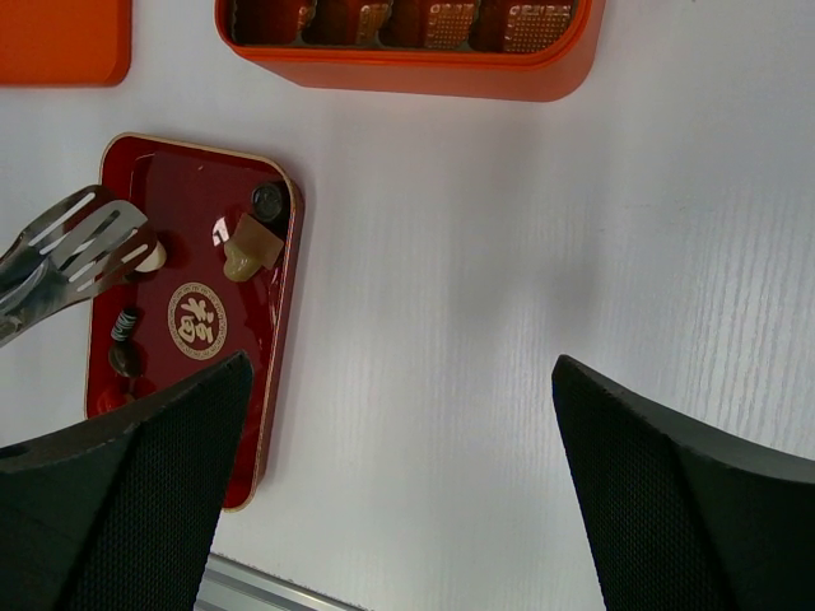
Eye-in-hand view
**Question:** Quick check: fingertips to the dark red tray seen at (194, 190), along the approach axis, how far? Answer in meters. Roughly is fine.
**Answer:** Close to 0.20m.

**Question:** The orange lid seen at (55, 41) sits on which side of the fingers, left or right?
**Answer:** Should be left.

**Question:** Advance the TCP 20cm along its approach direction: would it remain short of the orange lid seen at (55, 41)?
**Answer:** yes

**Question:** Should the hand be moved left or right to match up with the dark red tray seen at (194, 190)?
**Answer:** Left, as far as I can tell.

